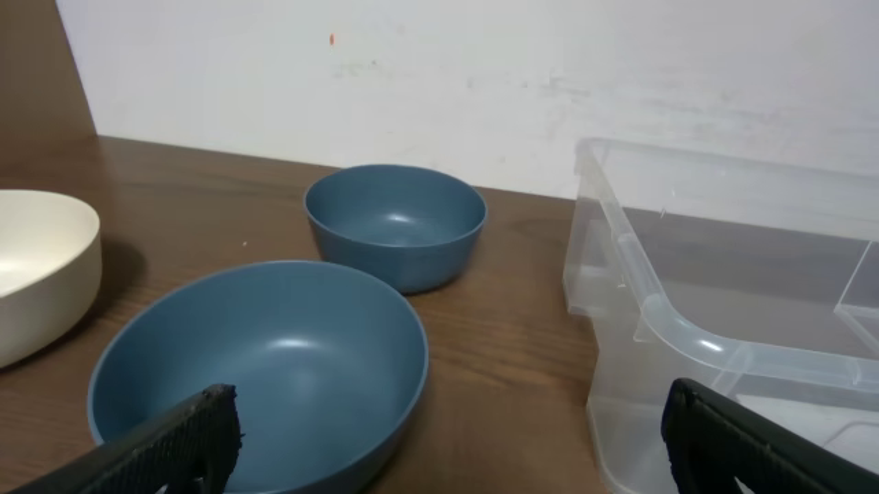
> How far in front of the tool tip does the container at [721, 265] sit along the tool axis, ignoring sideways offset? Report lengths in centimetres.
Approximately 31.5cm.
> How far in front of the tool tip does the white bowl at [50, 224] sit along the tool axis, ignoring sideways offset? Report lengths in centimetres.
Approximately 25.0cm.
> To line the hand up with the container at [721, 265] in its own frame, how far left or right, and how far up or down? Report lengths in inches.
Shift 10.8in right and 5.3in down.
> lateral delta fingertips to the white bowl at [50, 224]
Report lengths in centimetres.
About 31.1cm left.
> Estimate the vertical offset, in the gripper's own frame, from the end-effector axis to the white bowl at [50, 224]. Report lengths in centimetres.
It's 6.5cm down in the gripper's frame.
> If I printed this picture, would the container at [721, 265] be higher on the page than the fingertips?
Yes.
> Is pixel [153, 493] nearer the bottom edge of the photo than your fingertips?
Yes.
